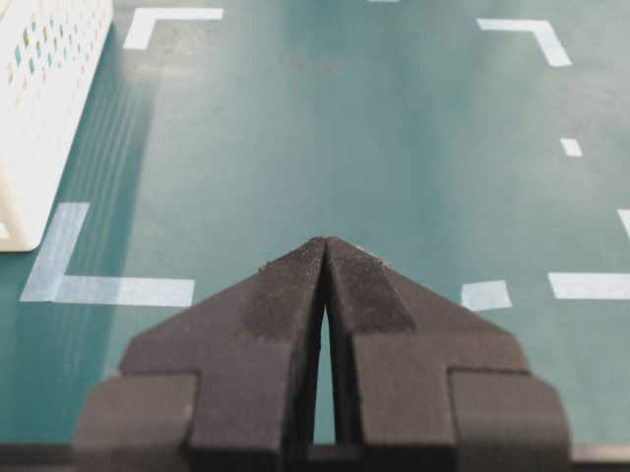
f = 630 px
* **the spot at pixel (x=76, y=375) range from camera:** 292 millimetres
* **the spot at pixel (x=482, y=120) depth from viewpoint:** 440 millimetres
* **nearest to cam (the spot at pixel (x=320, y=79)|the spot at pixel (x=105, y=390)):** the spot at pixel (x=105, y=390)
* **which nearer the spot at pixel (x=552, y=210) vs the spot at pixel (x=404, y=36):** the spot at pixel (x=552, y=210)
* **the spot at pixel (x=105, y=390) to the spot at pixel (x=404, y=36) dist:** 489 millimetres
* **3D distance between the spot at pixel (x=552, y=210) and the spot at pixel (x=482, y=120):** 92 millimetres
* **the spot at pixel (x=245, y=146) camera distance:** 411 millimetres
